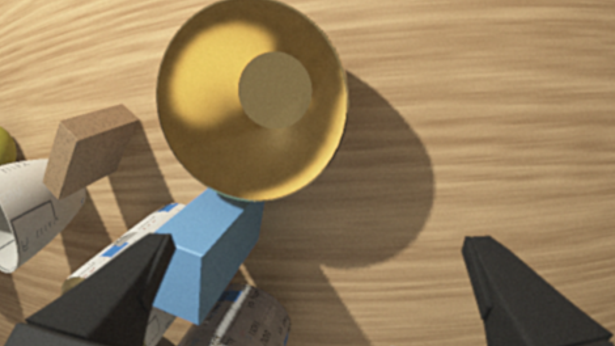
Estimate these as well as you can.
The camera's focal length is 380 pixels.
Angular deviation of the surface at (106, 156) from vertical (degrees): 0°
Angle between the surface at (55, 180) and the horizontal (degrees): 1°
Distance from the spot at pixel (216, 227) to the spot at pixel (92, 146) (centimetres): 11.5cm
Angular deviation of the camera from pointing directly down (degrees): 22°
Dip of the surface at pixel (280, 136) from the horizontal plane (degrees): 43°
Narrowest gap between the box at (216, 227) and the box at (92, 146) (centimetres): 8.5cm
